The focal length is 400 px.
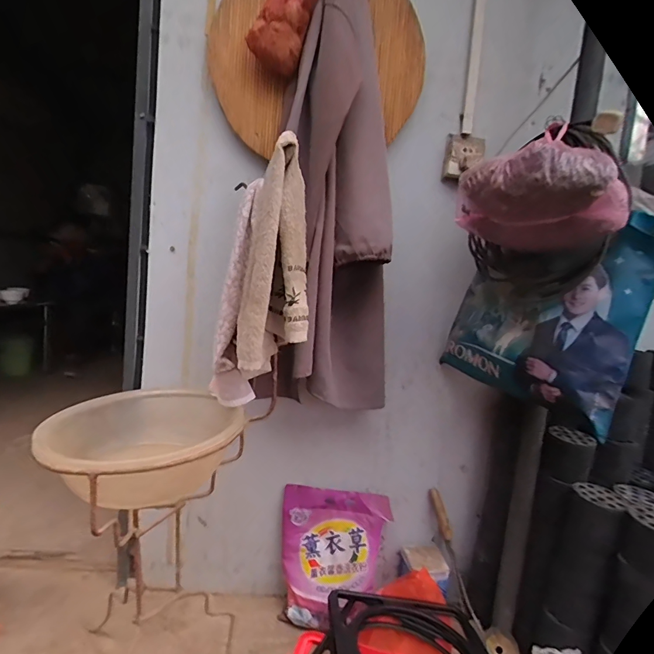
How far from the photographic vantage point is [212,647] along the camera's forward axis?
37.49 inches

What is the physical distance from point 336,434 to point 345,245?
513mm

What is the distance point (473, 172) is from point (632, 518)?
28.80 inches

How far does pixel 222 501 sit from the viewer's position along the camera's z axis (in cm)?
108.7

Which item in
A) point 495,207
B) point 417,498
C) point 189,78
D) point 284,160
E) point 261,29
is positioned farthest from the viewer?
point 417,498

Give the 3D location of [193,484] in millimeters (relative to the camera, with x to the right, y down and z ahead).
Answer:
(-267, 315, 792)

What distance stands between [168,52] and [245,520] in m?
1.213

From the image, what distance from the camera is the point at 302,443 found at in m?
1.086

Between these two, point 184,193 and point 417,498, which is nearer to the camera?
point 184,193

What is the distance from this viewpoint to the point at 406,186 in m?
1.158

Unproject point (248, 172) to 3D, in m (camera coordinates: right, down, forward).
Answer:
(-0.193, -0.380, 0.971)

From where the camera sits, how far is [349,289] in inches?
35.89

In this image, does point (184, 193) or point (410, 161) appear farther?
point (410, 161)

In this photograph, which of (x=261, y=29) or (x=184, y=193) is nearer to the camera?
(x=261, y=29)

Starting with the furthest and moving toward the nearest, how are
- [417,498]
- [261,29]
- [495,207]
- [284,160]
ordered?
[417,498] > [261,29] > [495,207] > [284,160]

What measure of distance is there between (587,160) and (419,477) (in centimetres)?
84.1

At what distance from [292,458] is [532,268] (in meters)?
0.765

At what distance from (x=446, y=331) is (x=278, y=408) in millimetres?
491

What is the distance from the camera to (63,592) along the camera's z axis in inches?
39.98

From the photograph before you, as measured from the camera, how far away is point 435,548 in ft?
3.567

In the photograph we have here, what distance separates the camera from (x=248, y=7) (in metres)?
0.934

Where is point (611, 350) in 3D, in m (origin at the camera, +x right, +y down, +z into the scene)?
(0.504, 0.041, 0.701)

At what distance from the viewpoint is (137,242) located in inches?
38.69
